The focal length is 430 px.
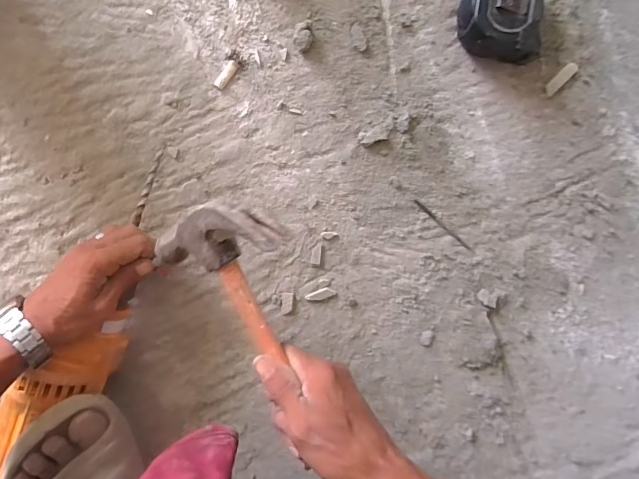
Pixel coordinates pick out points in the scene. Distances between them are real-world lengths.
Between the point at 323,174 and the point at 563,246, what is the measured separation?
0.908 ft

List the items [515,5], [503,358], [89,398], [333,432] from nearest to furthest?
[333,432] → [89,398] → [515,5] → [503,358]

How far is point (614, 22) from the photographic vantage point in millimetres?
462

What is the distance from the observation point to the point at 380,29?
1.469ft

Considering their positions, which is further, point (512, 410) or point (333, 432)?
point (512, 410)

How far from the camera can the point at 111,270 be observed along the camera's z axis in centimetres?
34.8

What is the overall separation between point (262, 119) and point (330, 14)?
0.130 metres

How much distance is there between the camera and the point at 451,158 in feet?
1.551

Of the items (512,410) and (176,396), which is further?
(512,410)

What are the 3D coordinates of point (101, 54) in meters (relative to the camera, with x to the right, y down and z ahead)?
(-0.225, -0.191, 0.411)

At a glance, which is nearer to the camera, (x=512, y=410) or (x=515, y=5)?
(x=515, y=5)

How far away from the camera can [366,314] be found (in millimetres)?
471

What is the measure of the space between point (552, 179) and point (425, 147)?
0.148 metres

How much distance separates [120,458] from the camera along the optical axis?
0.386 metres

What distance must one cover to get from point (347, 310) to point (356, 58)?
0.268 metres

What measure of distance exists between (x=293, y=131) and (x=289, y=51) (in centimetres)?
8.3

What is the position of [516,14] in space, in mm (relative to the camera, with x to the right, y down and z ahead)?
(191, -222, 432)

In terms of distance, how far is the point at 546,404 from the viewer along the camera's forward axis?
0.513m

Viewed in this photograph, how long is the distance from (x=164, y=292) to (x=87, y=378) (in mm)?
106

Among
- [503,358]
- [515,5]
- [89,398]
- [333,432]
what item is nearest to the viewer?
[333,432]

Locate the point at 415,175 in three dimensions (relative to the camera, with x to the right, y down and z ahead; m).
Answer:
(0.101, -0.069, 0.467)

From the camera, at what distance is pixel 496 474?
19.88 inches

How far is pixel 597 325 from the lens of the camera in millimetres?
513
